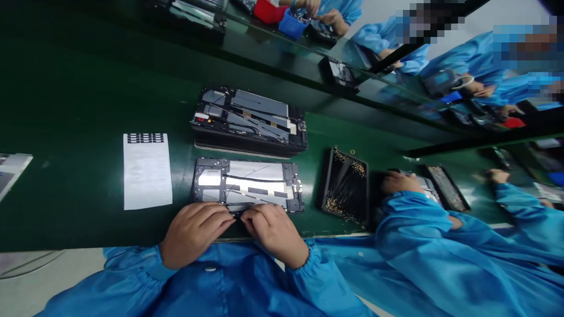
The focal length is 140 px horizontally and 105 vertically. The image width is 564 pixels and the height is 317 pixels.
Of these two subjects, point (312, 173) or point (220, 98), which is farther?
point (312, 173)

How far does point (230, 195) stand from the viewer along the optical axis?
0.266 metres

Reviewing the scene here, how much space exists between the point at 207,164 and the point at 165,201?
12.1 cm

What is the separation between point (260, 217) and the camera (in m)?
0.234

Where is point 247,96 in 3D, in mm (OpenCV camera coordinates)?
(-76, -181, 305)

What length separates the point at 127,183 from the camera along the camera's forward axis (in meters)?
0.186

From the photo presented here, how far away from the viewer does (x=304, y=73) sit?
869mm

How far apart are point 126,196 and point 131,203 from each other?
0.019 metres

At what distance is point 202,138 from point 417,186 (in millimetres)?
599

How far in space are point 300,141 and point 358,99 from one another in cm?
68.2

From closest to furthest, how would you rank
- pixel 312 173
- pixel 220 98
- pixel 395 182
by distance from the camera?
pixel 220 98 → pixel 312 173 → pixel 395 182

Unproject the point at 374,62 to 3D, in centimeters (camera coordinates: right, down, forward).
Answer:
(52.0, -75.4, 103.0)

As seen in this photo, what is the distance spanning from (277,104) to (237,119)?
128mm

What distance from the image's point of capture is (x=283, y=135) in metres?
0.314

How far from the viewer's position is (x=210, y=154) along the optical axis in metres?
0.293

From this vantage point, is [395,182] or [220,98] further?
[395,182]

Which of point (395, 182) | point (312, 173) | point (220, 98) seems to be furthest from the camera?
point (395, 182)

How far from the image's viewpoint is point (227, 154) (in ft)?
1.045

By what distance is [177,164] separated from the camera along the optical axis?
0.248 m

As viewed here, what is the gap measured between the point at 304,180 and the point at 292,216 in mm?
135

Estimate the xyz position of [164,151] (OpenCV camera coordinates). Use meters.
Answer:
(-0.231, -0.019, 0.235)

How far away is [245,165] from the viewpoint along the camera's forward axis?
304 millimetres
